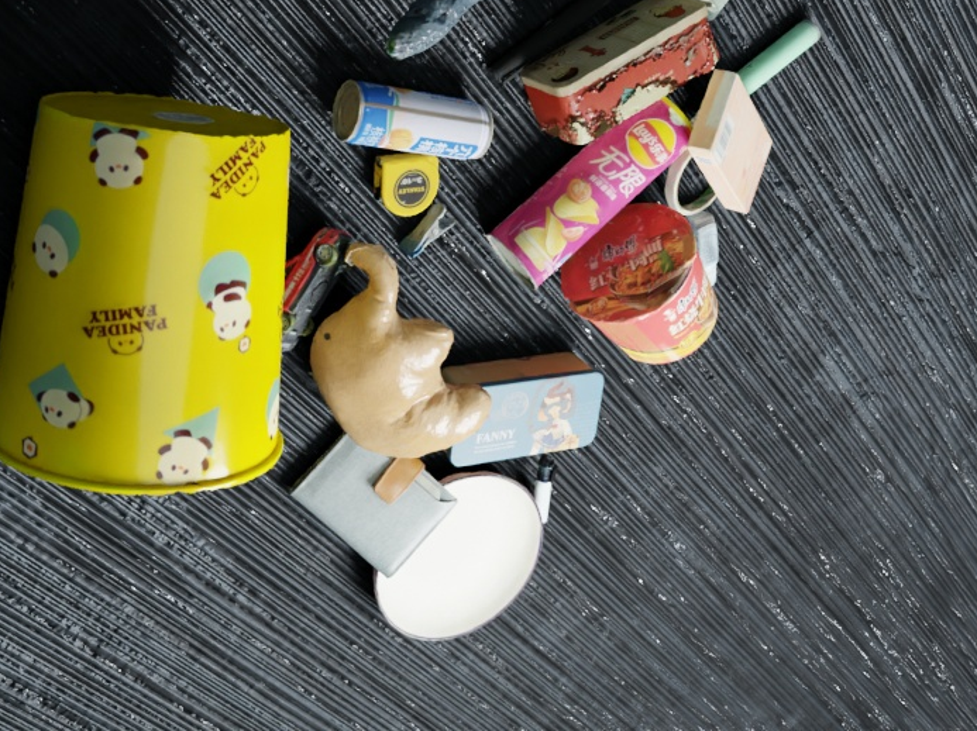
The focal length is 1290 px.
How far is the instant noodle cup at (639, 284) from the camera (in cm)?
126.4
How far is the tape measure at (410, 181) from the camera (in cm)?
115.1
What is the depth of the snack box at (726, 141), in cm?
125.9
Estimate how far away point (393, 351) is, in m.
1.107
